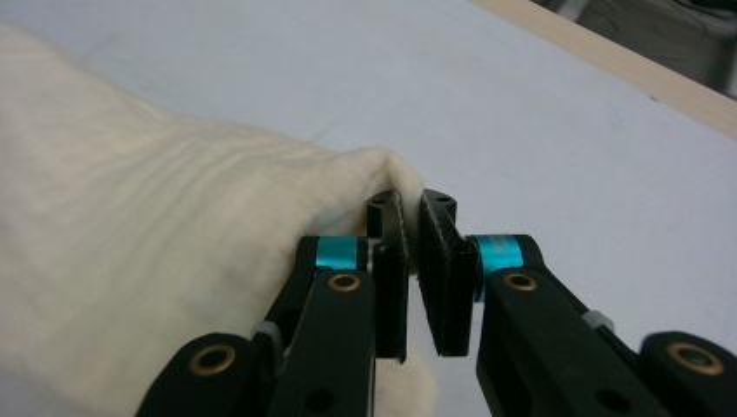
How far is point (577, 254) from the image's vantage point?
17.9cm

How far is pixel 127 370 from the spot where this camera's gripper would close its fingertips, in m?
0.095

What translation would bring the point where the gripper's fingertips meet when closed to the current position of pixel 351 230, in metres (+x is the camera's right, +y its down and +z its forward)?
(-0.016, 0.003, 0.051)

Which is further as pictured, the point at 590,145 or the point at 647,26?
the point at 647,26

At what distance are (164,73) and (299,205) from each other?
5.04 inches

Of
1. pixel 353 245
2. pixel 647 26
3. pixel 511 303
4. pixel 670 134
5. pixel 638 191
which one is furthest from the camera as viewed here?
pixel 647 26

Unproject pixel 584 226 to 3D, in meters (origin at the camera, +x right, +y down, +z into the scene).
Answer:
(0.108, 0.009, 0.187)

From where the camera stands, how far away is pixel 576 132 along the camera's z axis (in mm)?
219

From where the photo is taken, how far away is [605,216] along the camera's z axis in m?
0.191

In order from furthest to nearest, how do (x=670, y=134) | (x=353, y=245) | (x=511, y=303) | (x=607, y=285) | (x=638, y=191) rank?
(x=670, y=134)
(x=638, y=191)
(x=607, y=285)
(x=353, y=245)
(x=511, y=303)

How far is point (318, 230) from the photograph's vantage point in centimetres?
16.3

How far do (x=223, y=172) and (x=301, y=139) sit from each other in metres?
0.044

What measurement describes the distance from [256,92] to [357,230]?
0.353ft

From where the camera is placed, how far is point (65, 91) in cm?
20.1

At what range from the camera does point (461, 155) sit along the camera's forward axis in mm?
203

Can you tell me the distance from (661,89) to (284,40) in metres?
0.252

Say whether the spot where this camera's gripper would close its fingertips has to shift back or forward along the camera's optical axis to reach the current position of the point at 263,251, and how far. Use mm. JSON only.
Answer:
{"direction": "forward", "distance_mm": 36}

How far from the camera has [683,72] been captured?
130.0 centimetres

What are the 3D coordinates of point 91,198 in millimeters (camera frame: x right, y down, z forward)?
(-126, -4, 170)

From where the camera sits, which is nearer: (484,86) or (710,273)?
(710,273)

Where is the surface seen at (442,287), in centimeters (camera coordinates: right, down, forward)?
(1.6, 1.7, 8.1)

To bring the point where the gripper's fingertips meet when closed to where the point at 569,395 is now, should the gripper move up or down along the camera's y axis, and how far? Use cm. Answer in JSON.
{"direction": "down", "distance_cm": 1.7}

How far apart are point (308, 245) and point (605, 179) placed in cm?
18.5

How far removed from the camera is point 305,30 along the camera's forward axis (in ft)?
0.804

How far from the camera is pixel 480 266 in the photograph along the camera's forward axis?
80 millimetres

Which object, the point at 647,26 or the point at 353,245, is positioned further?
the point at 647,26
